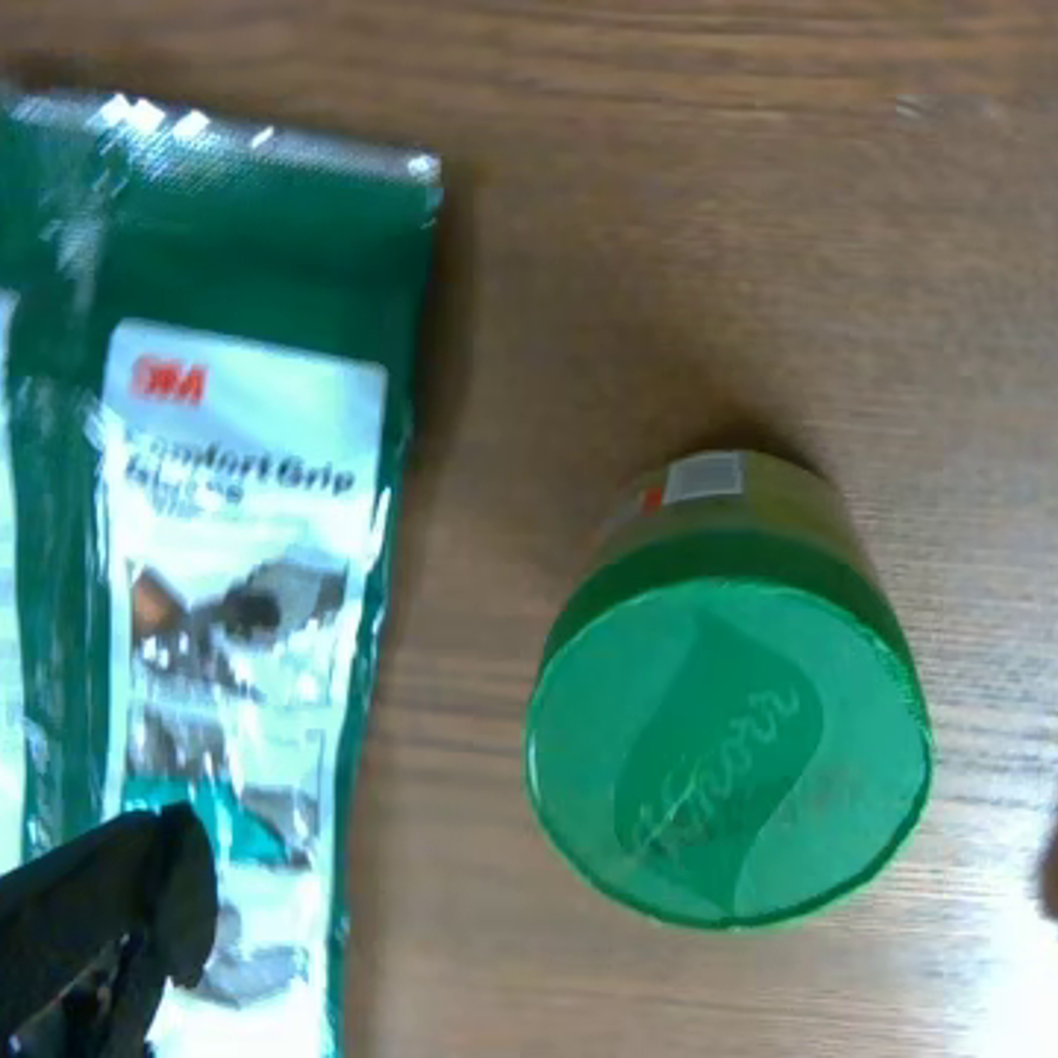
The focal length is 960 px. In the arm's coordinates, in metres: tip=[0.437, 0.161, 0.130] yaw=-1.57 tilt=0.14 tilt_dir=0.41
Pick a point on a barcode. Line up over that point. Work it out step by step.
Barcode: at (709, 474)
Where the gripper would land: (673, 655)
Gap right in the image: about 0.005 m
Gap up in the image: about 0.014 m
Image right, in the arm's axes = (cos(yaw), sin(yaw)) = (cos(-1.57), sin(-1.57)) = (0.001, -1.000)
Image up, in the arm's axes = (-sin(yaw), cos(yaw)) = (1.000, 0.001)
Move = gap right * image right + gap up * image up = 0.005 * (0.001, -1.000) + 0.014 * (1.000, 0.001) = (0.014, -0.005) m
Target = tip + move = (0.437, 0.161) + (0.014, -0.005) = (0.451, 0.156) m
Distance to move = sqrt(0.014^2 + (-0.005)^2) = 0.015 m
Lined up to begin with (within 0.02 m)? 0.015 < 0.02, so yes
